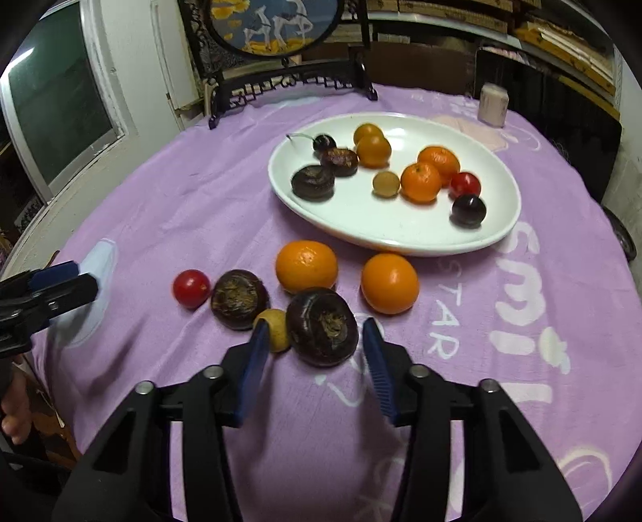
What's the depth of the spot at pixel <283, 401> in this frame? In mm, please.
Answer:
125 millimetres.
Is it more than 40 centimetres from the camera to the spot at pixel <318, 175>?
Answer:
No.
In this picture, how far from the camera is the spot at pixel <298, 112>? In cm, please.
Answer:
44 centimetres.
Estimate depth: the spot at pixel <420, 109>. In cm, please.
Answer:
40 centimetres.
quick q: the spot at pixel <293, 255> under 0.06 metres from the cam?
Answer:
No.
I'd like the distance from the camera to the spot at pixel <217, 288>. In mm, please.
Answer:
154 millimetres.
